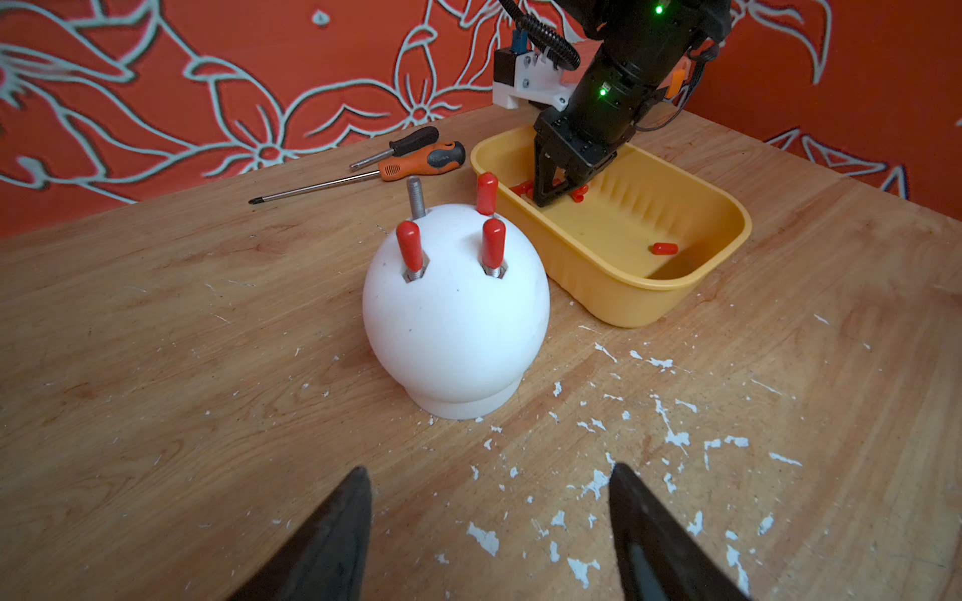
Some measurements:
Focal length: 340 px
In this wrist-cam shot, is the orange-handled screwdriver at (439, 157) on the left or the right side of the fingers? left
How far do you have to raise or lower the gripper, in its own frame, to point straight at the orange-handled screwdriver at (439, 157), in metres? up 0.037 m
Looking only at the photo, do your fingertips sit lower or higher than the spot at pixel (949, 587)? higher
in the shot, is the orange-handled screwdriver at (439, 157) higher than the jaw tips yes
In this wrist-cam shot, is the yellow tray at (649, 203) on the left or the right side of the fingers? right
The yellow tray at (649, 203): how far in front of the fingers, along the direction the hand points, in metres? 0.303 m
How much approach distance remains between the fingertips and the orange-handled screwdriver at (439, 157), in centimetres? 38.2 cm
